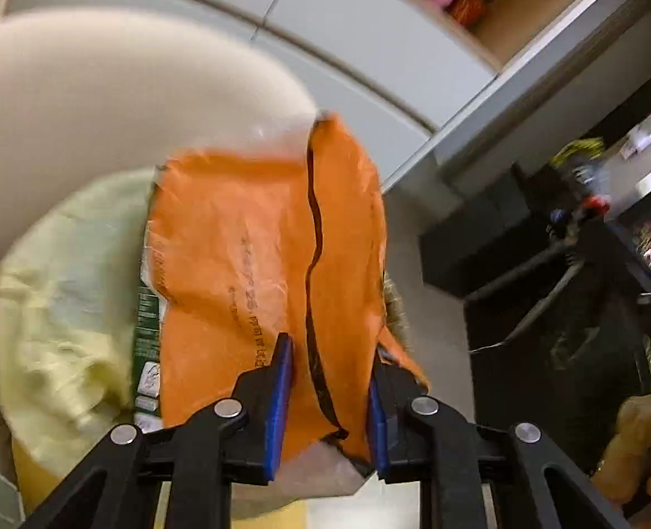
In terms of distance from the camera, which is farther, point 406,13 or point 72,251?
point 406,13

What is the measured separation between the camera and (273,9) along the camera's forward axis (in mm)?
469

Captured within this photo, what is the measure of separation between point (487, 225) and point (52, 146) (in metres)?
1.60

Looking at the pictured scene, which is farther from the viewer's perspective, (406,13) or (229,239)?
(406,13)

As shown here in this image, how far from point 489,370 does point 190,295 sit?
5.620ft

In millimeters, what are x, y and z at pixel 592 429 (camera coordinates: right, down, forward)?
(1053, 650, 916)

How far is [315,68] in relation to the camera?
0.56 metres

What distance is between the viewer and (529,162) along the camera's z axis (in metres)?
2.23

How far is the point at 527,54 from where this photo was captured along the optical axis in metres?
0.48

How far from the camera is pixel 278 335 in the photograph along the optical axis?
10.3 cm

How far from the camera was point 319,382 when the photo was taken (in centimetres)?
9.7

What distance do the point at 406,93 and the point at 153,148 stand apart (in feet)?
1.80

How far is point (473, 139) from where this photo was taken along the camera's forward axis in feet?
7.16

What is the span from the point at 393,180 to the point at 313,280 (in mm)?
720

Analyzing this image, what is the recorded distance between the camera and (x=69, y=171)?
160 mm

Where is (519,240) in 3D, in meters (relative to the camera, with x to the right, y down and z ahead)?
(0.882, -0.108, 1.372)

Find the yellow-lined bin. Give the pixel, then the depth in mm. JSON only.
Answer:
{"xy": [47, 296], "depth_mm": 113}

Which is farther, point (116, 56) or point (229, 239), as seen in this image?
point (116, 56)

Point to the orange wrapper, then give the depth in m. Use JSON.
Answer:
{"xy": [264, 268], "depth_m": 0.111}
